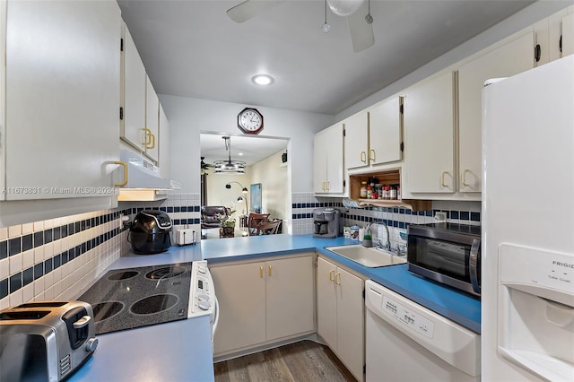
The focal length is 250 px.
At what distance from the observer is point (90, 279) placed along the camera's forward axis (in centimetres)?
135

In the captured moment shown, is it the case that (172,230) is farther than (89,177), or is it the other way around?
(172,230)

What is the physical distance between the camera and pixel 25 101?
47 cm

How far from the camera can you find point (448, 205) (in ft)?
5.41

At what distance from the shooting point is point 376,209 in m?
2.31

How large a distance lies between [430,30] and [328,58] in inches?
24.7

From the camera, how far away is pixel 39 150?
0.50 meters

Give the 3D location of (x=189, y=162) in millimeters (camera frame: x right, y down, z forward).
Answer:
(-954, -277, 2410)

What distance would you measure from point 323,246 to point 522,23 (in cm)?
187

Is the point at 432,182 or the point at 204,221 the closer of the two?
the point at 432,182

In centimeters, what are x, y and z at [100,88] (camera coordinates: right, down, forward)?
(-59, -32, 77)

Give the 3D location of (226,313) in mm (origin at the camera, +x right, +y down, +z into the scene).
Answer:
(-482, 975, 1957)

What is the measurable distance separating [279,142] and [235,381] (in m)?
3.68

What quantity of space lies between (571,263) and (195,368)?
100 cm

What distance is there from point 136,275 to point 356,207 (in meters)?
1.99

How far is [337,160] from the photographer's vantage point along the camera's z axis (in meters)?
2.38

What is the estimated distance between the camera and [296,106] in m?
2.68

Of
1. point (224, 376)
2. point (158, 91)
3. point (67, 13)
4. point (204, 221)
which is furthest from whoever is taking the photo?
point (204, 221)

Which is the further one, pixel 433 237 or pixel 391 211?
pixel 391 211

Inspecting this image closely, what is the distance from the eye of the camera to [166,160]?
2.11 m

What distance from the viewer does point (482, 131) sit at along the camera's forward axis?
793 millimetres

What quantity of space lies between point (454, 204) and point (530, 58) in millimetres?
866

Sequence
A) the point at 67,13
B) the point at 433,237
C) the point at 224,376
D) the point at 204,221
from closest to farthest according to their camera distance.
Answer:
the point at 67,13 < the point at 433,237 < the point at 224,376 < the point at 204,221
